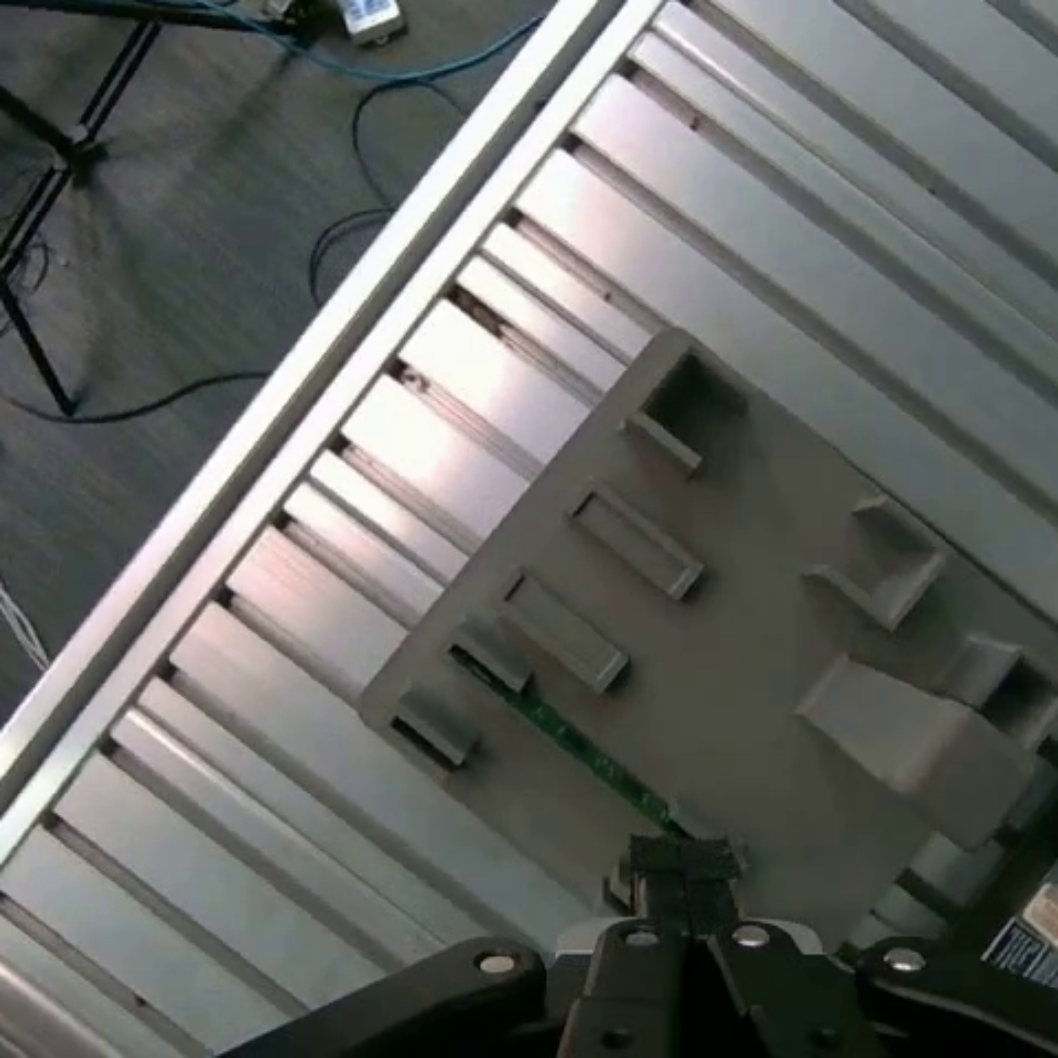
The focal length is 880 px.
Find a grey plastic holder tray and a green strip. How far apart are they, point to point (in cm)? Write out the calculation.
Grey plastic holder tray: at (699, 556), depth ~ 35.4 cm
Green strip: at (571, 739), depth ~ 33.9 cm
Offset in the image plane ~ 8.7 cm
Depth offset = 35.4 - 33.9 = 1.5 cm
Total distance = sqrt(offset in the image plane**2 + depth offset**2) = sqrt(8.7**2 + 1.5**2) = 8.8 cm
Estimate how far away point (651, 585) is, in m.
0.353
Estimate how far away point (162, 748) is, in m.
0.361
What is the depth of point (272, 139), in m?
1.190
